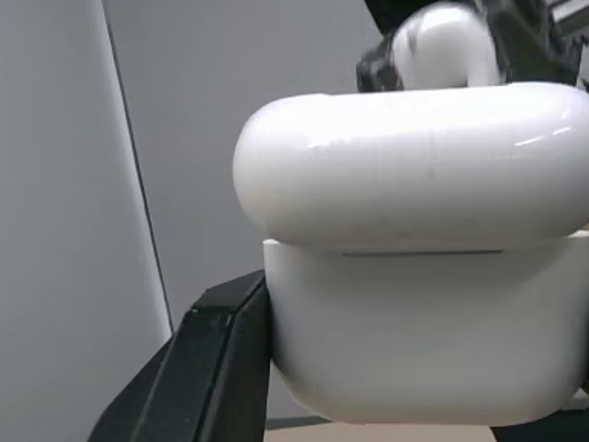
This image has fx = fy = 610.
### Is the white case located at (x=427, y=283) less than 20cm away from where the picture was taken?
Yes

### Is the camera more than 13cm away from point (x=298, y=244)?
No

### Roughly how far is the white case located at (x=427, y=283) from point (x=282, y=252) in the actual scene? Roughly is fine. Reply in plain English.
A string stretched from the white case located at (x=427, y=283) to point (x=282, y=252) would measure 2cm.

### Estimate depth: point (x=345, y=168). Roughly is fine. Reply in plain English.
Relative to the camera, point (x=345, y=168) sits at a depth of 8cm.

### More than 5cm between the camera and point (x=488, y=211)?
Yes

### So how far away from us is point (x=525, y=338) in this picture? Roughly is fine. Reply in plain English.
The estimated depth of point (x=525, y=338) from the camera is 8cm.

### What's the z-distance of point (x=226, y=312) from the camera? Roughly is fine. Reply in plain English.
Point (x=226, y=312) lies at roughly 8cm from the camera.

